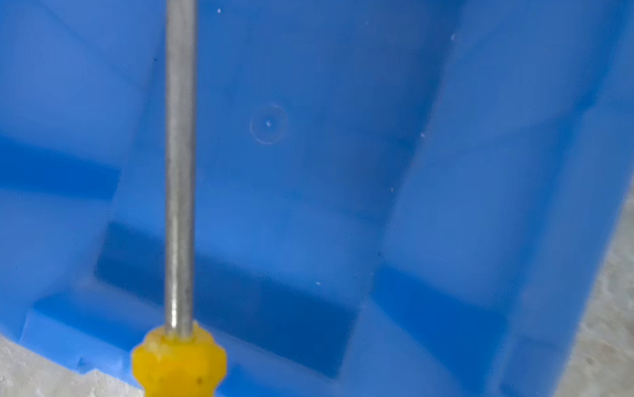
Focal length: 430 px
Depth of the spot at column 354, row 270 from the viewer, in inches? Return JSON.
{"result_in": 8.1}
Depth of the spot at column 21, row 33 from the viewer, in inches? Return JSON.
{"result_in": 4.9}
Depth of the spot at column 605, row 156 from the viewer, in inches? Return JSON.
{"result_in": 4.0}
